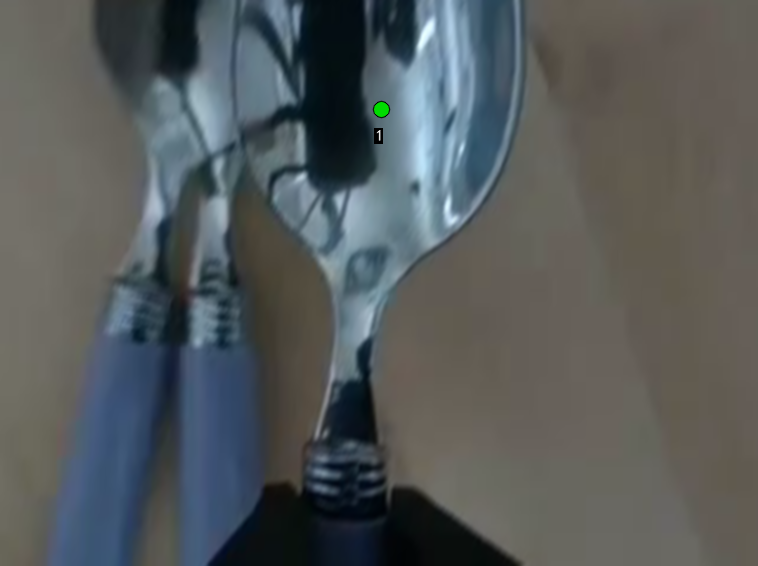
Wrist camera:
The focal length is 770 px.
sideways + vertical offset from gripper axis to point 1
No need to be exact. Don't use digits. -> One millimetre right / fifty-seven millimetres up
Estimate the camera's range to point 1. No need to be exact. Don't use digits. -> Eighty-nine millimetres
